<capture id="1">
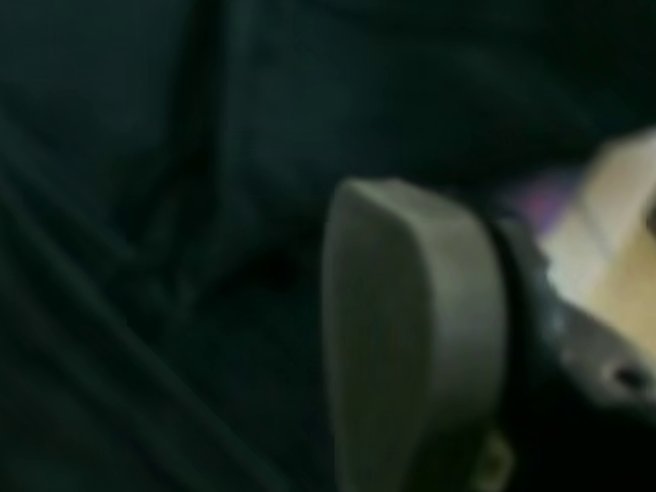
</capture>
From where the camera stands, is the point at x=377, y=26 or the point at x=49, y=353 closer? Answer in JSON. {"answer": "point at x=49, y=353"}
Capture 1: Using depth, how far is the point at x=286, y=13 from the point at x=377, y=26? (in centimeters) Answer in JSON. {"answer_cm": 2.5}
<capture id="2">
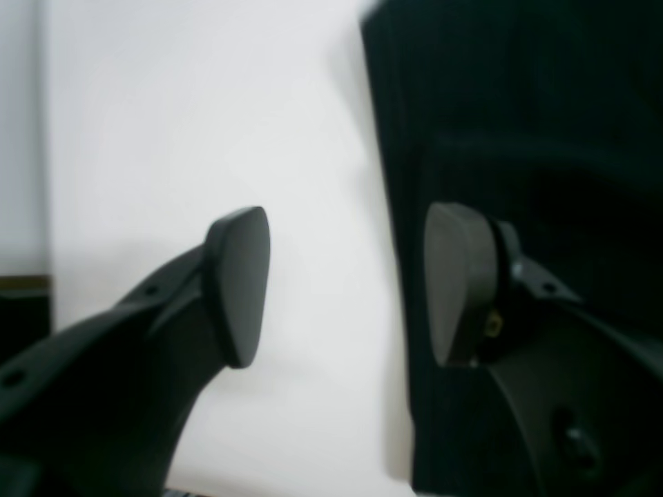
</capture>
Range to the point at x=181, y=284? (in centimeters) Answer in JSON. {"answer_cm": 8.4}
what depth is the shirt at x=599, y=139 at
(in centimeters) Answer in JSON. {"answer_cm": 16.8}
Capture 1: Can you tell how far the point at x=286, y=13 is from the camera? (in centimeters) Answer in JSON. {"answer_cm": 21.7}
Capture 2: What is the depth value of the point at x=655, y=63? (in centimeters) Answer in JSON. {"answer_cm": 16.0}
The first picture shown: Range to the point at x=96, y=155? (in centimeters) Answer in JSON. {"answer_cm": 20.0}
